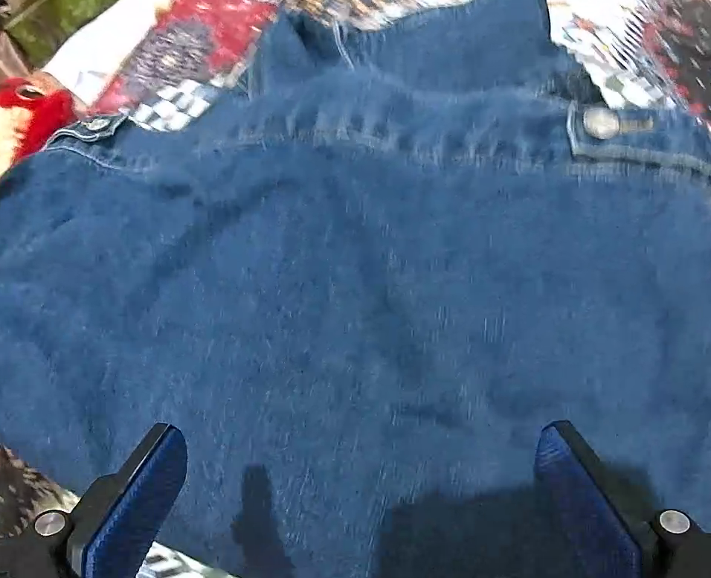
1. Which one is farther, camera-wise: the spot at (44, 361) or the spot at (561, 442)?
spot at (44, 361)
2. Find the real distance, not the image one, between the spot at (205, 468) and the spot at (619, 529). I need it in inches. Number only.
5.3
3. What's the distance to the spot at (95, 423) from the camera position (inches)? Number only.
6.6
4. What's the distance to the spot at (497, 567) from the camera position (inches)? Number only.
4.5
5. Would you say the spot at (619, 529) is behind the spot at (205, 468), depth-wise, from the camera's view? Write 1 for yes and 0 for no.
0
